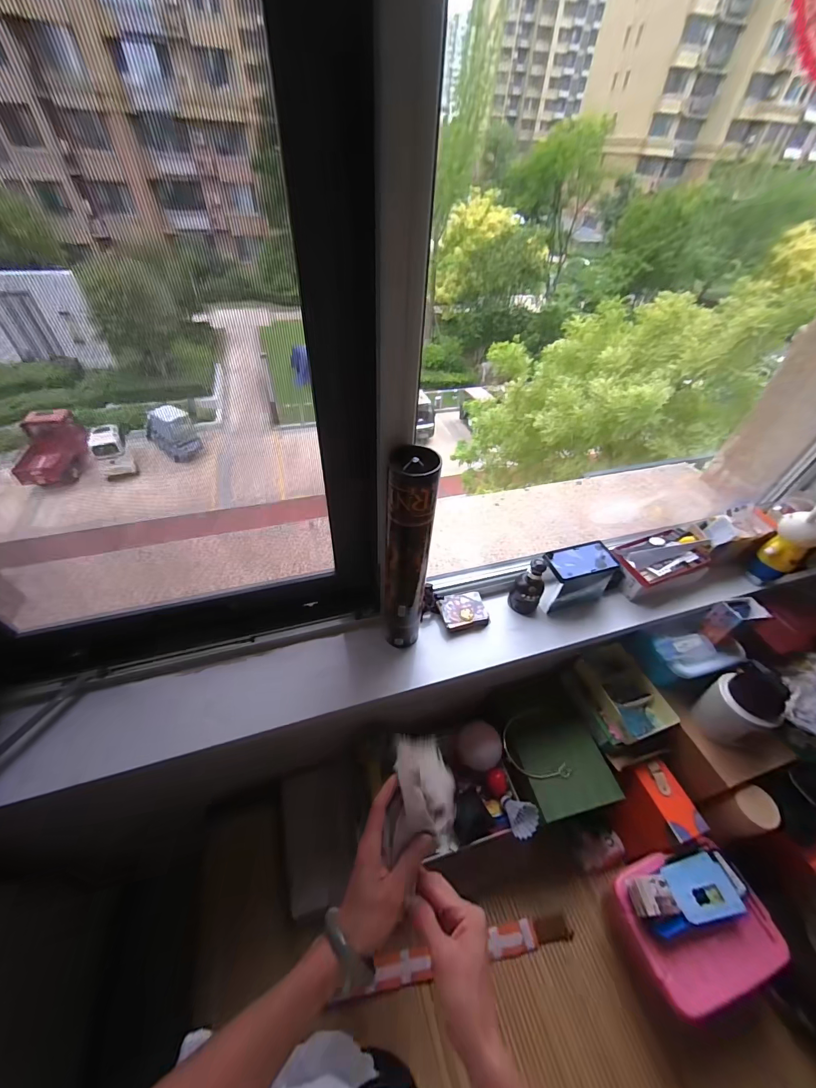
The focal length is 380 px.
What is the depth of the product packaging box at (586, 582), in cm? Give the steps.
Edges: (601, 541), (548, 613)
Real size ≈ 18.8 cm
Size in the image = √((601 - 548)² + (613 - 541)²) = 89 px
Distance = focal length × real size / size in the image = 380 × 18.8 / 89 = 80.3 cm
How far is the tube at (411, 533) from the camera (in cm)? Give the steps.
Edges: (415, 445), (405, 648)
Real size ≈ 31.2 cm
Size in the image = √((415 - 405)² + (648 - 445)²) = 203 px
Distance = focal length × real size / size in the image = 380 × 31.2 / 203 = 58.4 cm
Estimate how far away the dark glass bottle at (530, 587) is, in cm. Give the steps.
Edges: (540, 558), (517, 614)
Real size ≈ 12.2 cm
Size in the image = √((540 - 517)² + (614 - 558)²) = 61 px
Distance = focal length × real size / size in the image = 380 × 12.2 / 61 = 76.0 cm
